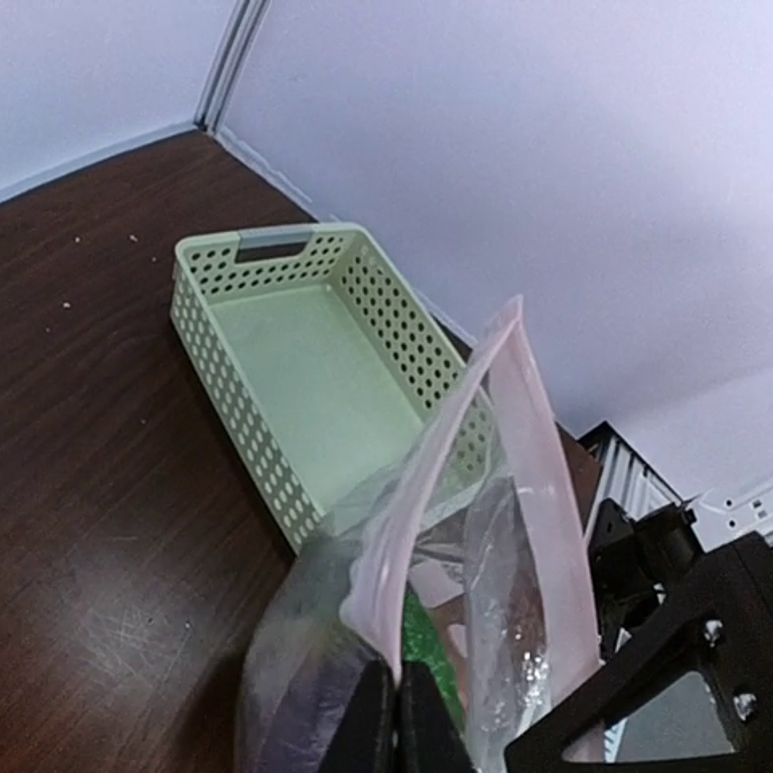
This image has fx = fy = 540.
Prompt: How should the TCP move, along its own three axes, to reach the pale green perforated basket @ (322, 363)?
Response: left: 72 mm / down: 92 mm / forward: 424 mm

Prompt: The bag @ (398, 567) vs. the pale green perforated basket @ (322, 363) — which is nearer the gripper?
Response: the bag

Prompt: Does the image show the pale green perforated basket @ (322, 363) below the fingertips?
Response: no

